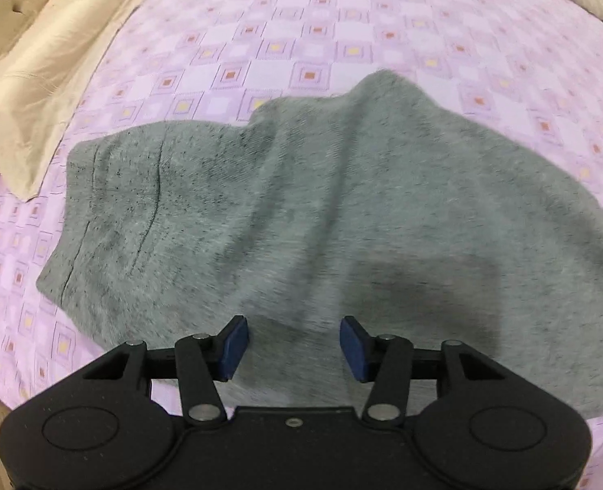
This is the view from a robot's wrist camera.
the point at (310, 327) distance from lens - 15.9 centimeters
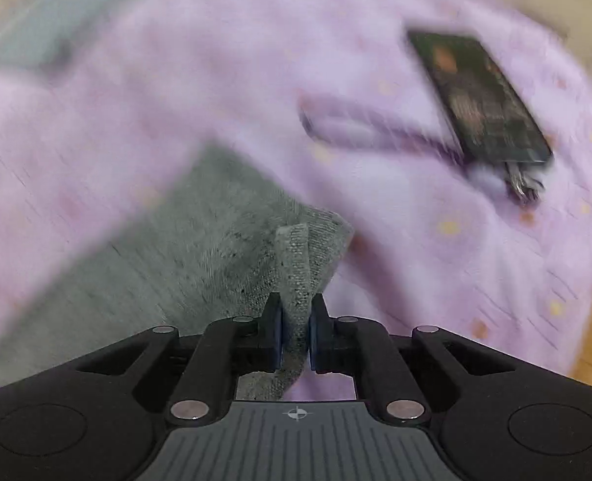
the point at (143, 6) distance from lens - 35.2 centimeters
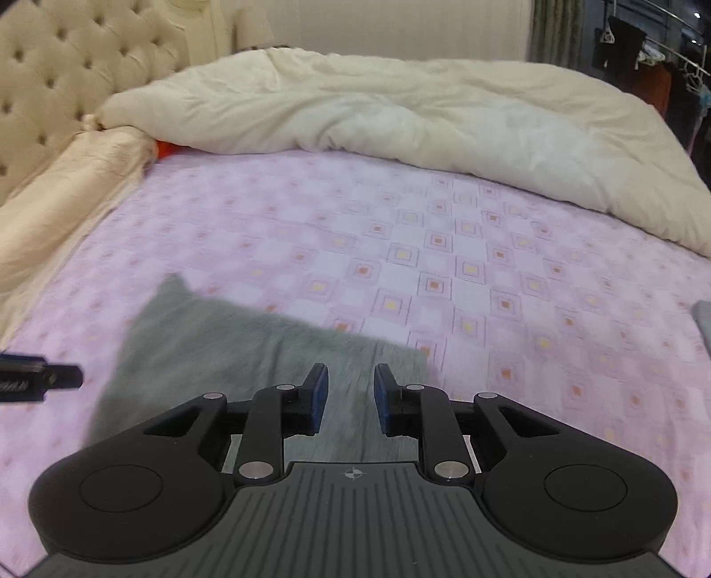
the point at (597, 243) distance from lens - 41.1 centimeters
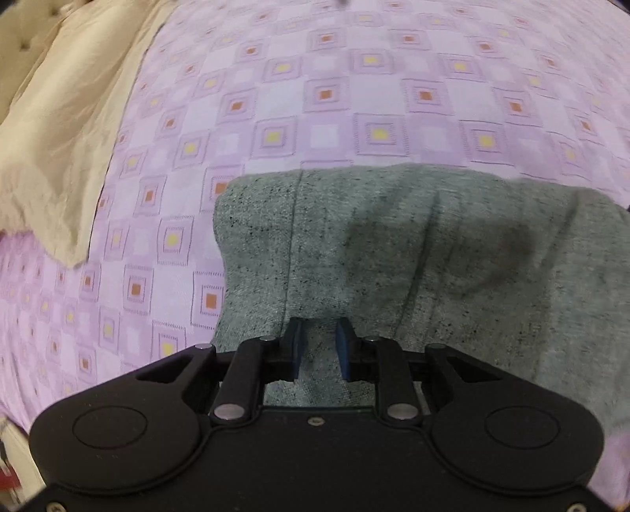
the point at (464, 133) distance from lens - 16.7 centimeters
